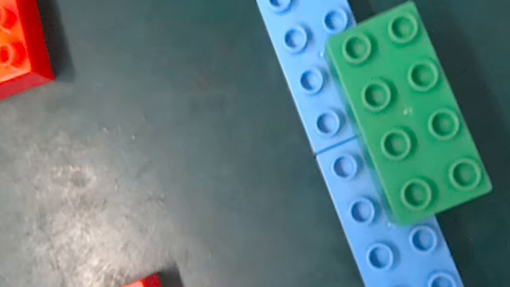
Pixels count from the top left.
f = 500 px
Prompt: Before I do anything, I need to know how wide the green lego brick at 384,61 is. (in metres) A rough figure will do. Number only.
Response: 0.03

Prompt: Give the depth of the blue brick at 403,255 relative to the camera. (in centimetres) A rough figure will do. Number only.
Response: 18

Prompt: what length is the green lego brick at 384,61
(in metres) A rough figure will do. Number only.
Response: 0.07

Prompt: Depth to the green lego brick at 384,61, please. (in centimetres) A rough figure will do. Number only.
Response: 17

